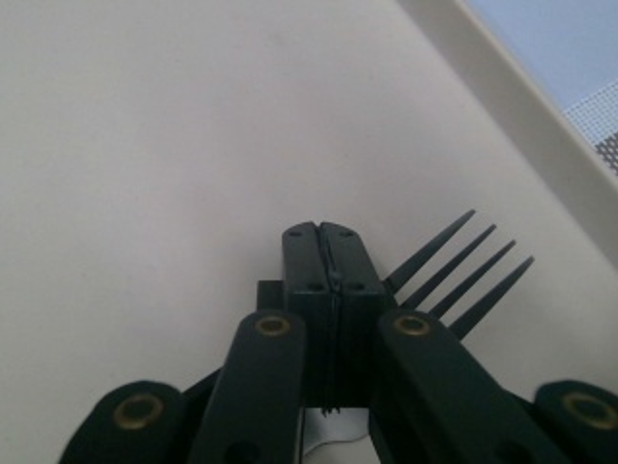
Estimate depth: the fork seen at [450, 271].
roughly 11.8 centimetres
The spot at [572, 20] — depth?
roughly 14.9 centimetres
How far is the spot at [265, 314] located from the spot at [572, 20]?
roughly 15.1 centimetres
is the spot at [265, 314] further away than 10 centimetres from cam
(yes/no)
no
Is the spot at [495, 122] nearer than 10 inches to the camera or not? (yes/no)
yes
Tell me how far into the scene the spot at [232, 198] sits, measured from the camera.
roughly 11.9 centimetres
